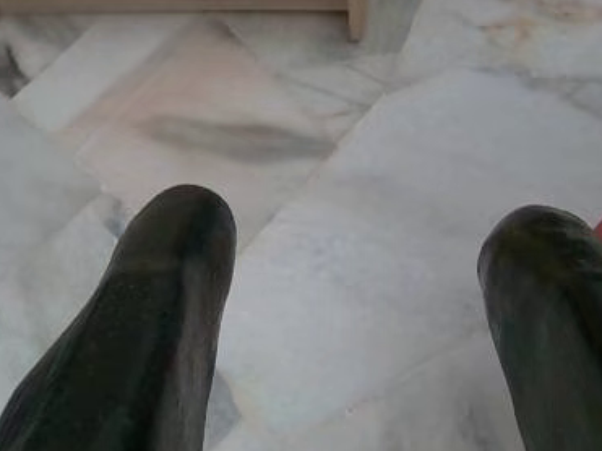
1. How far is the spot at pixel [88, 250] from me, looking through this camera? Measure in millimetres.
760 millimetres.
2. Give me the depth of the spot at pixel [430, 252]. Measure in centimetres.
71.4 centimetres.
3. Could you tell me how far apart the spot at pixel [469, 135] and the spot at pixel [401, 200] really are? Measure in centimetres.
12.5 centimetres.
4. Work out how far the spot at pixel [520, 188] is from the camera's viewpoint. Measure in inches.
29.3 inches.
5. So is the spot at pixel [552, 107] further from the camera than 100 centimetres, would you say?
No.
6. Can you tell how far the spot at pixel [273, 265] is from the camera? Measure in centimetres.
72.4 centimetres.
